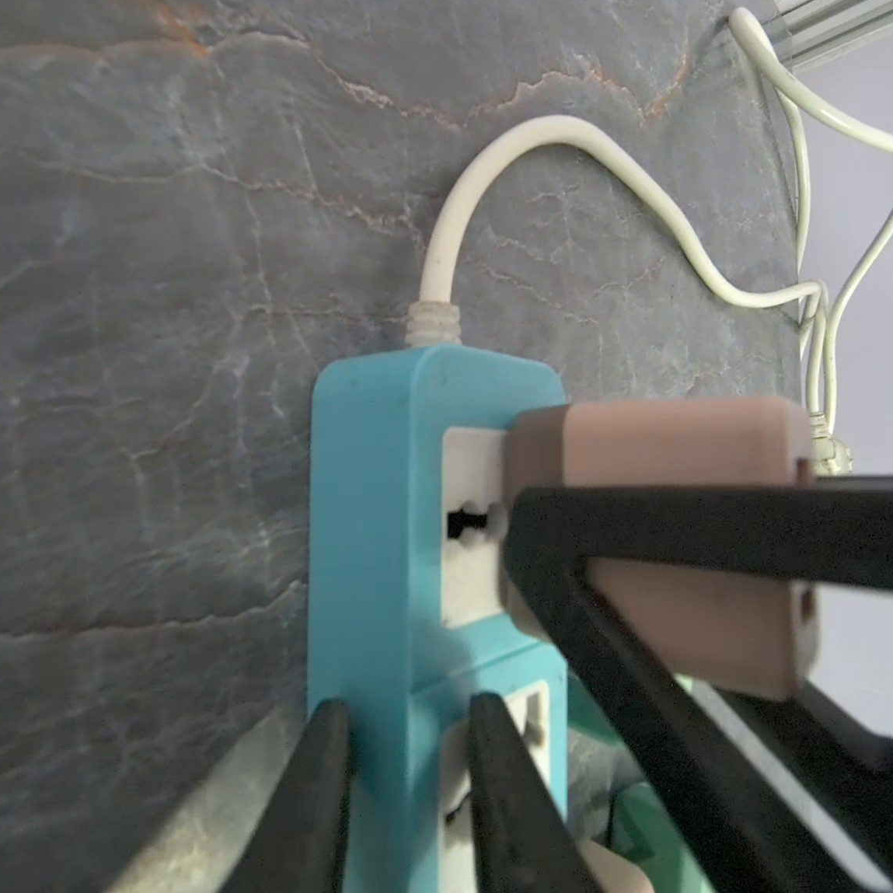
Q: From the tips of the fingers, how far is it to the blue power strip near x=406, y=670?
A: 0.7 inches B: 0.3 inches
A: A
